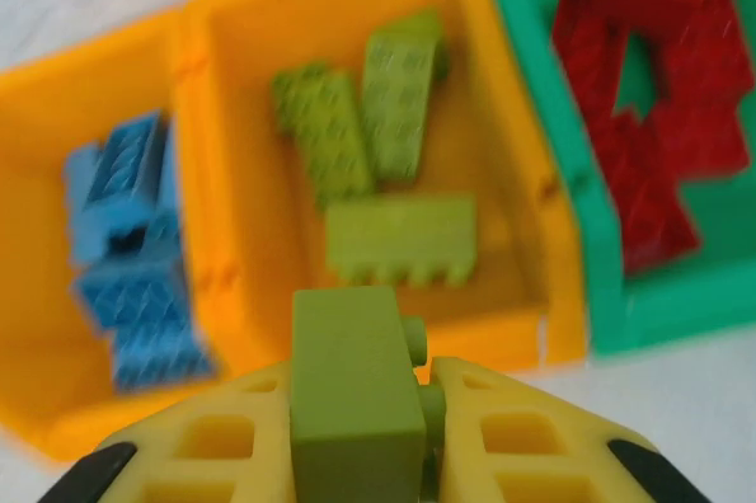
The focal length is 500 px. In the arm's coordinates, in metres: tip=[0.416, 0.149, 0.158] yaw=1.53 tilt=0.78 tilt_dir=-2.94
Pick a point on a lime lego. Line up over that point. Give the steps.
Lime lego: at (355, 382)
Where the gripper would land: (367, 388)
Gap right in the picture ≈ 0.003 m
Gap up in the picture ≈ 0.002 m
Picture right, in the arm's axes = (cos(yaw), sin(yaw)) = (cos(1.53), sin(1.53)) = (0.041, 0.999)
Picture up, in the arm's axes = (-sin(yaw), cos(yaw)) = (-0.999, 0.041)
Move = gap right × picture right + gap up × picture up = 0.003 × (0.041, 0.999) + 0.002 × (-0.999, 0.041) = (-0.002, 0.003) m
Goal = tip + move = (0.416, 0.149) + (-0.002, 0.003) = (0.414, 0.152) m
Length of the move = √((-0.002)² + 0.003²) = 0.004 m
Lined up before moving (within 0.02 m)? 0.004 < 0.02, so yes
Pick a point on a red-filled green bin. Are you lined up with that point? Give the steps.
Red-filled green bin: at (595, 287)
Where the gripper would land: (367, 388)
Gap right in the picture ≈ 0.058 m
Gap up in the picture ≈ 0.026 m
Picture right, in the arm's axes = (cos(yaw), sin(yaw)) = (cos(1.53), sin(1.53)) = (0.041, 0.999)
Picture up, in the arm's axes = (-sin(yaw), cos(yaw)) = (-0.999, 0.041)
Move = gap right × picture right + gap up × picture up = 0.058 × (0.041, 0.999) + 0.026 × (-0.999, 0.041) = (-0.024, 0.059) m
Goal = tip + move = (0.416, 0.149) + (-0.024, 0.059) = (0.392, 0.208) m
Length of the move = √((-0.024)² + 0.059²) = 0.064 m
Lined up (within 0.02 m)? 0.064 ≥ 0.02, so no
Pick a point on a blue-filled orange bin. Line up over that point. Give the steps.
Blue-filled orange bin: at (10, 147)
Where the gripper would land: (367, 388)
Gap right in the picture ≈ -0.196 m
Gap up in the picture ≈ 0.102 m
Picture right, in the arm's axes = (cos(yaw), sin(yaw)) = (cos(1.53), sin(1.53)) = (0.041, 0.999)
Picture up, in the arm's axes = (-sin(yaw), cos(yaw)) = (-0.999, 0.041)
Move = gap right × picture right + gap up × picture up = -0.196 × (0.041, 0.999) + 0.102 × (-0.999, 0.041) = (-0.110, -0.192) m
Goal = tip + move = (0.416, 0.149) + (-0.110, -0.192) = (0.306, -0.043) m
Length of the move = √((-0.110)² + (-0.192)²) = 0.221 m
Lined up before moving (within 0.02 m)? 0.221 ≥ 0.02, so no
